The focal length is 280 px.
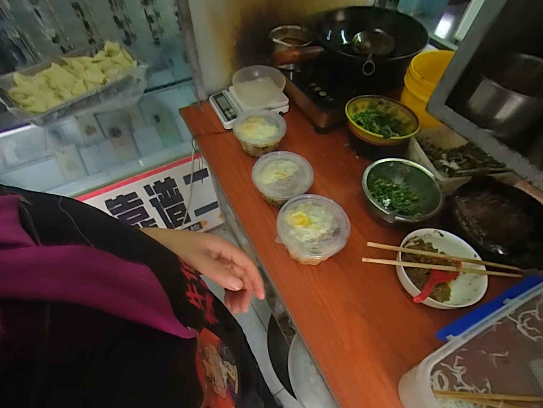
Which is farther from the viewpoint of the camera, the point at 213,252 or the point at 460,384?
the point at 460,384

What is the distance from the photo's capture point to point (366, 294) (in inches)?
22.24

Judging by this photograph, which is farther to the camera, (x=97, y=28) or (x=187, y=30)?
(x=97, y=28)

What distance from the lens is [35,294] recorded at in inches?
5.53

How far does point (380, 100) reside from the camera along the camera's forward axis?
31.53 inches

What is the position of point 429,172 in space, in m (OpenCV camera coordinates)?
(0.376, -0.075, 0.655)

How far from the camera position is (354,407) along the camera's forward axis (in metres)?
0.458

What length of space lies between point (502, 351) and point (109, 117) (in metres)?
1.392

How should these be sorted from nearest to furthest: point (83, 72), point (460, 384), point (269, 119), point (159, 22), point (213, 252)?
point (213, 252), point (460, 384), point (269, 119), point (83, 72), point (159, 22)

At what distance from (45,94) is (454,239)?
1138 millimetres

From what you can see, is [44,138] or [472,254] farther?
[44,138]

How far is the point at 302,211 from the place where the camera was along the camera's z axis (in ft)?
1.882

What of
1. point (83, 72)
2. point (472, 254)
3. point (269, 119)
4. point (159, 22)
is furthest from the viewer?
point (159, 22)

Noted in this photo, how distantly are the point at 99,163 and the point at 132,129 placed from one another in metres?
0.191

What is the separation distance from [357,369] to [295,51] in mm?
748

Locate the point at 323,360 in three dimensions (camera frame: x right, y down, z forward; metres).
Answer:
(0.098, 0.291, 0.514)

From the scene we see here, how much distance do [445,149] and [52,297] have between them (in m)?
0.915

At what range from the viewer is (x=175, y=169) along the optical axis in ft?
3.796

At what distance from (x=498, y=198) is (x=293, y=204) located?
0.461 meters

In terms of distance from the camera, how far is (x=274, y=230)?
645mm

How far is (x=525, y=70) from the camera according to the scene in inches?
18.21

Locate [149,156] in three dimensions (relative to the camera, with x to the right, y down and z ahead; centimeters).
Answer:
(-50.5, -19.4, 113.9)

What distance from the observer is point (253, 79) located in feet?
3.047
